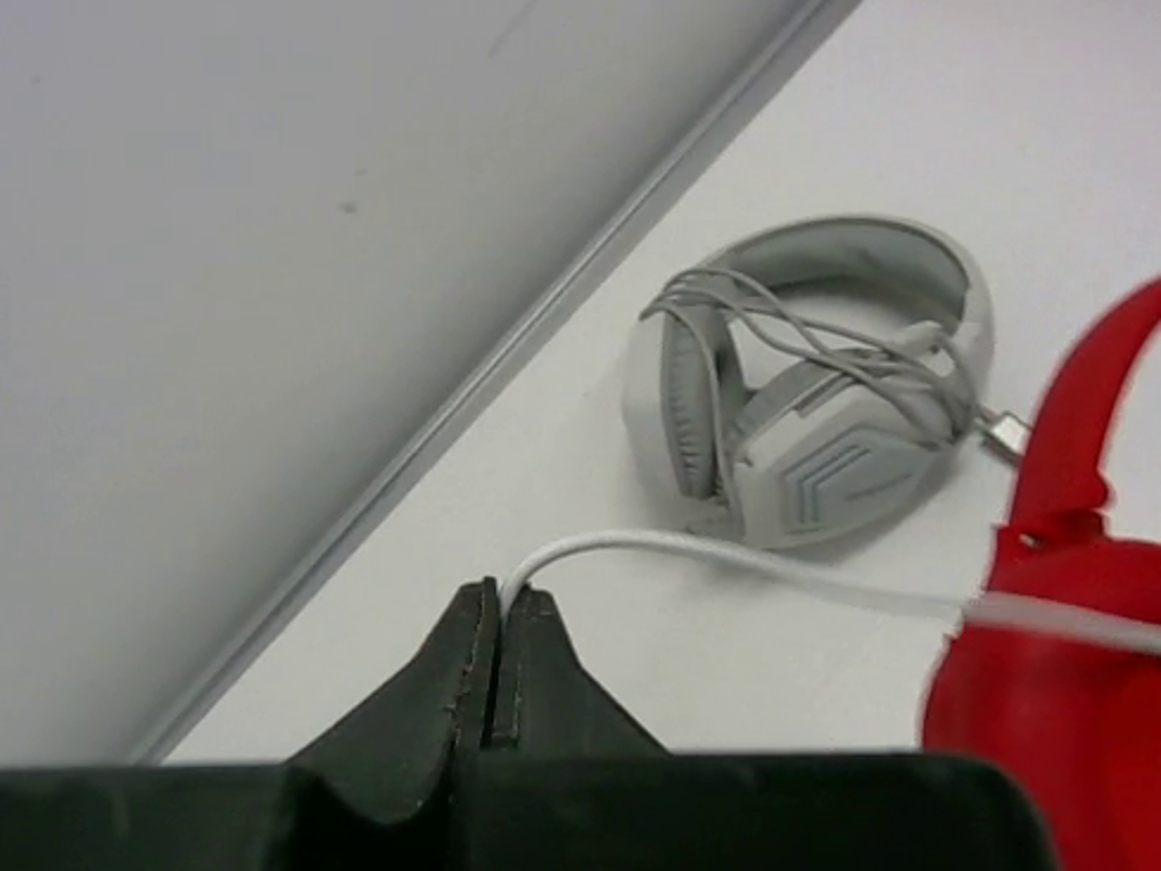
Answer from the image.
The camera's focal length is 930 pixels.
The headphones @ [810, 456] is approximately 179 millimetres in width.
